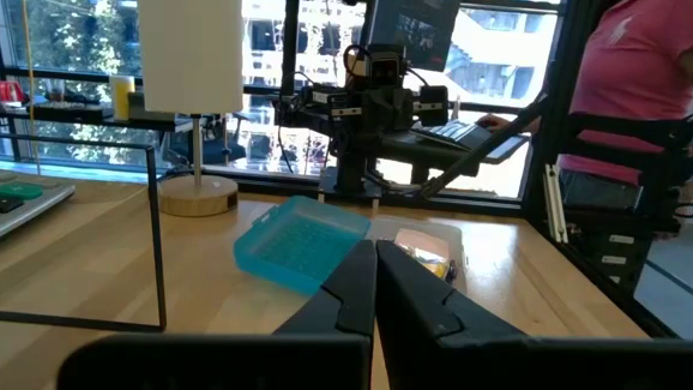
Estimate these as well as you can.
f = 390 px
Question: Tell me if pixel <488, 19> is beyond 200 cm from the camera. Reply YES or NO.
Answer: YES.

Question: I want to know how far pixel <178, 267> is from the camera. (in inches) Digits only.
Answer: 18.8

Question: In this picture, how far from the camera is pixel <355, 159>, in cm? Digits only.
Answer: 75.5

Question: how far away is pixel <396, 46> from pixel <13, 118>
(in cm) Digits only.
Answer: 207.6

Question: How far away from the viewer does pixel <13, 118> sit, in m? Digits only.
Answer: 1.832

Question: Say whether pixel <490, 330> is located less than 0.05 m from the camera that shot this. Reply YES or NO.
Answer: NO.

